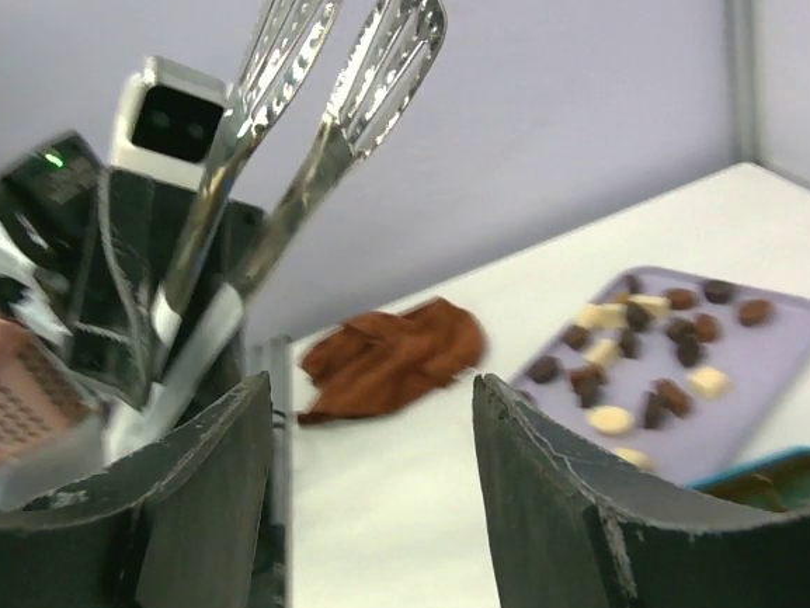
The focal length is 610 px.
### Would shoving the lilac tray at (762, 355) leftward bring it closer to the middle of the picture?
yes

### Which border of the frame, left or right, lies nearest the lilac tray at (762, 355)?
right

